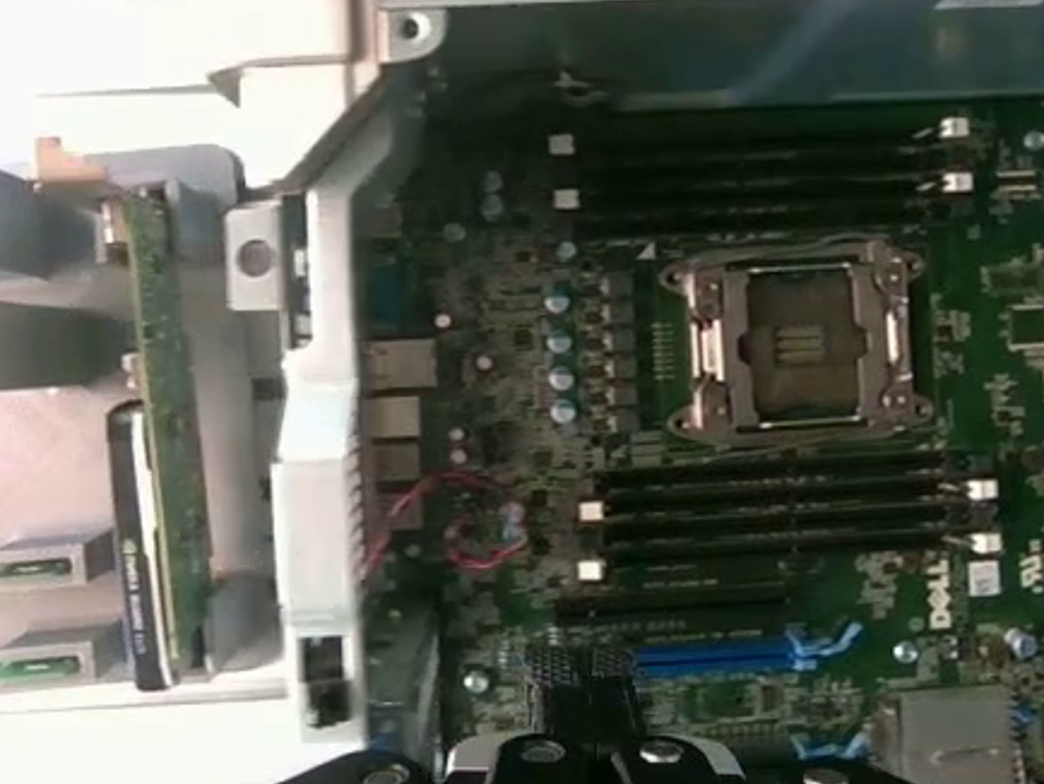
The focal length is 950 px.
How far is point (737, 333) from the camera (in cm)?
35.6
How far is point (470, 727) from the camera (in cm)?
35.8
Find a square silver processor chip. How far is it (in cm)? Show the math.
Location: (948, 741)
Opposite edges: (881, 749), (1013, 749)
Size in the image = 1013 − 881 = 132 px
True size ≈ 4.9 cm
Distance from the camera = focal length × true size / size in the image = 950 × 4.9 / 132 = 35.3 cm
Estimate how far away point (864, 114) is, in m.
0.364
